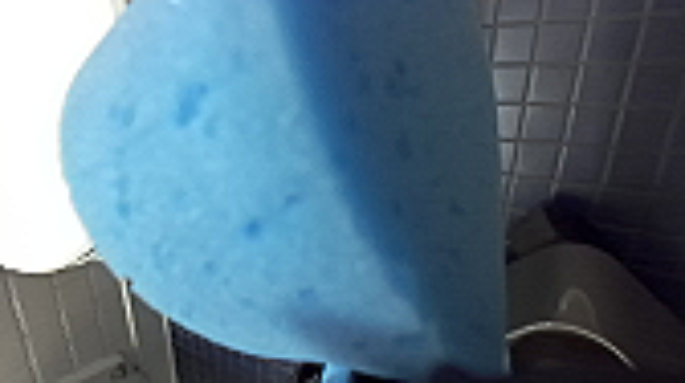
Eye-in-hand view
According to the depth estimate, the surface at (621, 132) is forty-five centimetres from the camera.
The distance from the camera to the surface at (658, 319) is twenty-eight centimetres.
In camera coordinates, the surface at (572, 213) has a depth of fifty centimetres.
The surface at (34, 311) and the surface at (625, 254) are one hundred fourteen centimetres apart.
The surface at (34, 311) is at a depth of eighty centimetres.
